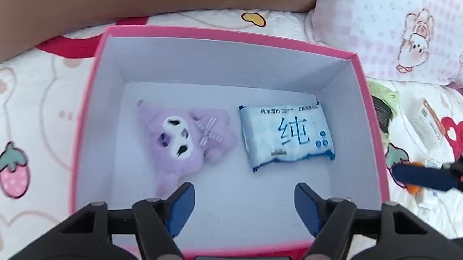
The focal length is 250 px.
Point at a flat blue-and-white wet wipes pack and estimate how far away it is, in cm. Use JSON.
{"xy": [287, 137], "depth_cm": 31.5}
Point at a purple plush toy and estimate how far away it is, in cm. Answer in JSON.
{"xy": [186, 137], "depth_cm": 26.6}
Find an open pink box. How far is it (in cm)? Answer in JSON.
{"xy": [230, 36], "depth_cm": 24.8}
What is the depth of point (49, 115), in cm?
27.0
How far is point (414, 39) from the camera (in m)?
0.367
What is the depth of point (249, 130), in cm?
30.7
